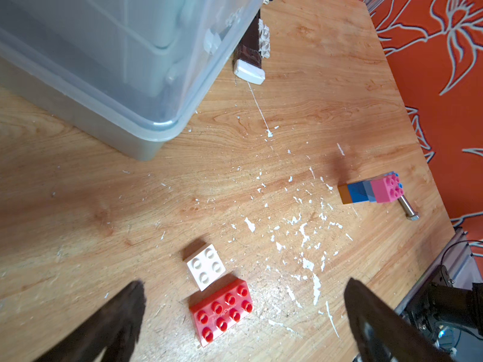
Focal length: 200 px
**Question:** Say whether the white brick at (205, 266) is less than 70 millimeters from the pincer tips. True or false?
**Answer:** false

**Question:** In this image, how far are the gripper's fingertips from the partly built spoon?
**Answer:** About 288 millimeters straight-line.

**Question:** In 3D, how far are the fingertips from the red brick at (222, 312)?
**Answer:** 145 millimeters.

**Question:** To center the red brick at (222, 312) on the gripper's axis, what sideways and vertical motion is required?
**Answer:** In the end effector's frame, pointing the fingers straight at the red brick at (222, 312) calls for a shift of 21 millimeters left and 127 millimeters down.

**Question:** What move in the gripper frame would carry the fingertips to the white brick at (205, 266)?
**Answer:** You'd move 39 millimeters left, 90 millimeters down and 89 millimeters forward.

